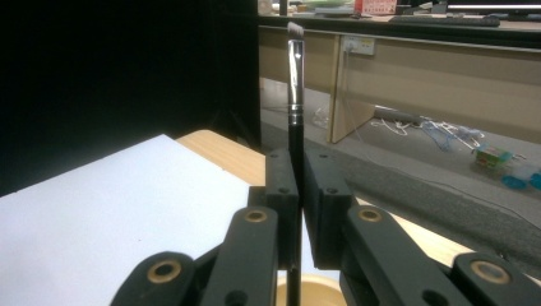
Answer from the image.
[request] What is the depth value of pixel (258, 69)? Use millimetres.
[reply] 1326mm
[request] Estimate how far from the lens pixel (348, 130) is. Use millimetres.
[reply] 1981mm
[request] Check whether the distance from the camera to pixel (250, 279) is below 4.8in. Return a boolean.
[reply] true
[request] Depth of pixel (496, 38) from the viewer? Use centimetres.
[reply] 89.0cm
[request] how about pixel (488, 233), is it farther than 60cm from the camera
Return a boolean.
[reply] true
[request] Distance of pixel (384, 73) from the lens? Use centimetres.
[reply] 150.0cm
